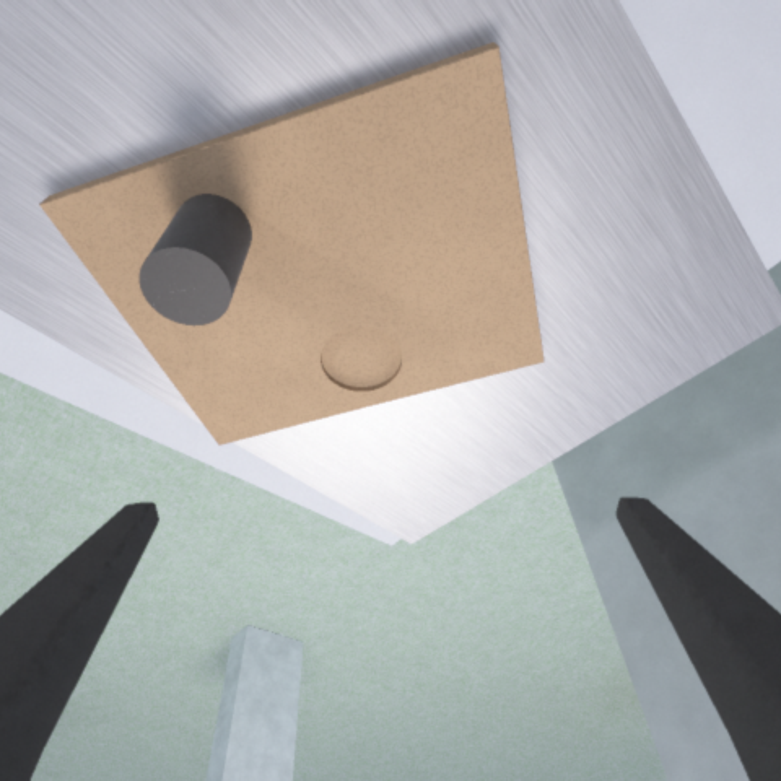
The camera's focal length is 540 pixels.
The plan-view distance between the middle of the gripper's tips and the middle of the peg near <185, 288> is 72 mm.
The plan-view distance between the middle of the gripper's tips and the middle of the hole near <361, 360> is 79 mm.
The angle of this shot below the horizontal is 50°.
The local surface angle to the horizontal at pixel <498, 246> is 0°.
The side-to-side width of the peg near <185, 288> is 33 mm.
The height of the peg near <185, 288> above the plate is 52 mm.
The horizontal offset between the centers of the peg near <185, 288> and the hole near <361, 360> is 98 mm.
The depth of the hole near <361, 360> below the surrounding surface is 4 mm.
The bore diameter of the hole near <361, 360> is 44 mm.
